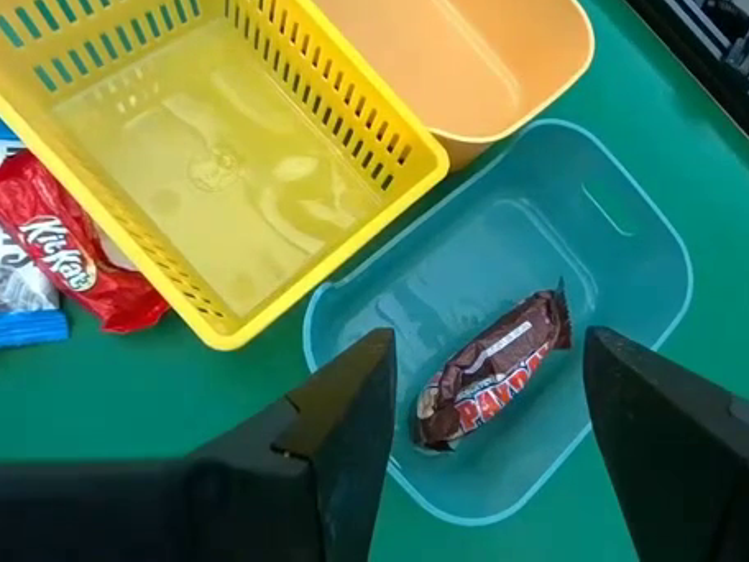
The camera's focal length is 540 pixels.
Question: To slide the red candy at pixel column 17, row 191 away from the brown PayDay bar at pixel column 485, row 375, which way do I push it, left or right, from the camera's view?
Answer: left

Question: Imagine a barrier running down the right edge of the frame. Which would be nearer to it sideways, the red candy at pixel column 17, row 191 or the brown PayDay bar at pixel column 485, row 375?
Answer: the brown PayDay bar

